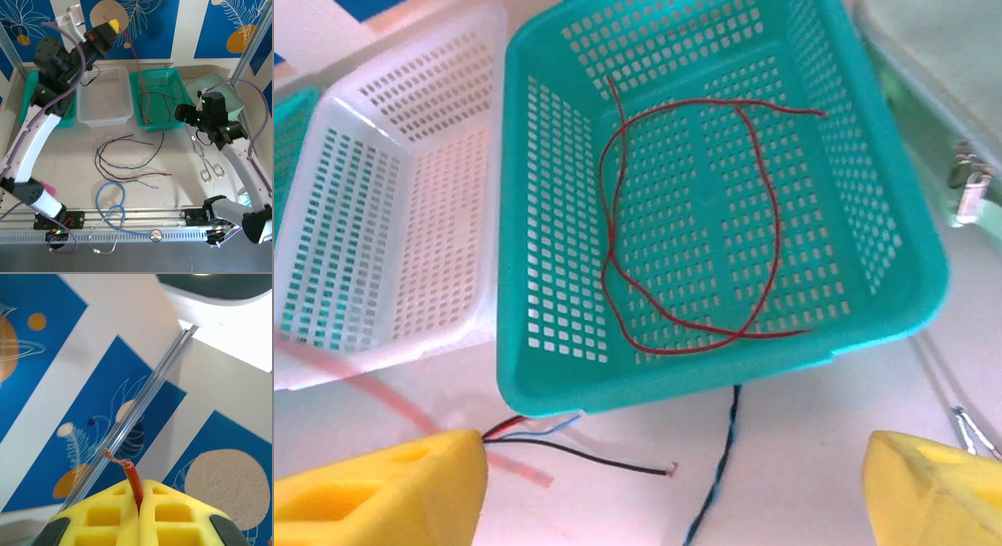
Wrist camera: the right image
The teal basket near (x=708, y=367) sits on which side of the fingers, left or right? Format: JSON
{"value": "right"}
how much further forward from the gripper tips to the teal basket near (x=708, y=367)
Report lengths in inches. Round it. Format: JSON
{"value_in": 5}
